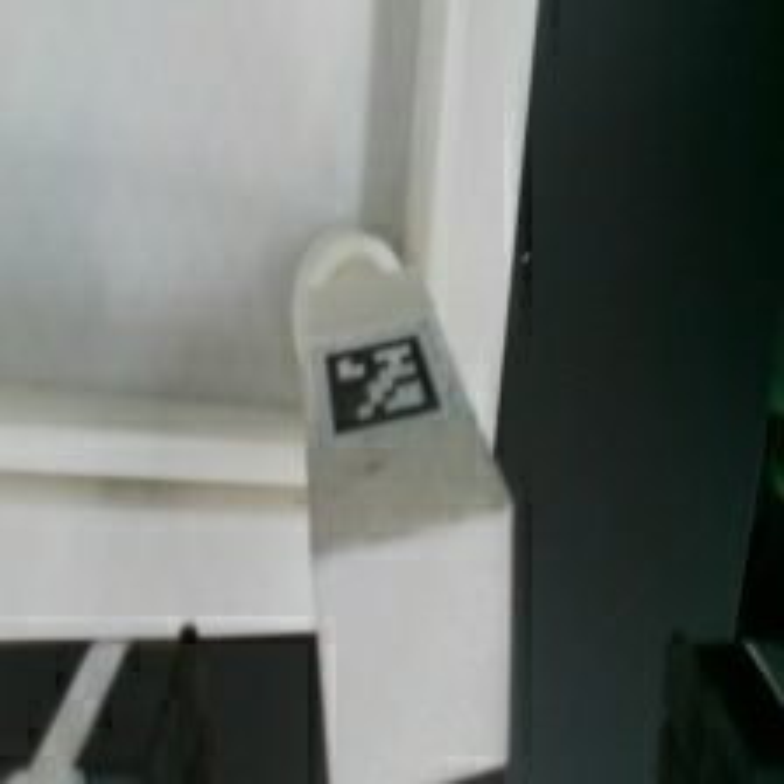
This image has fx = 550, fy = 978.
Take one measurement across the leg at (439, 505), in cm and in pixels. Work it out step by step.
Physical span ≈ 3.1 cm
Edge pixels: (311, 515), (510, 501)
Span in pixels = √((510 − 311)² + (515 − 501)²) = 199 px
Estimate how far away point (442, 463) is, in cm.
9.1
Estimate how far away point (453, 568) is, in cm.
8.4
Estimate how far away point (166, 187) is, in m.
0.159
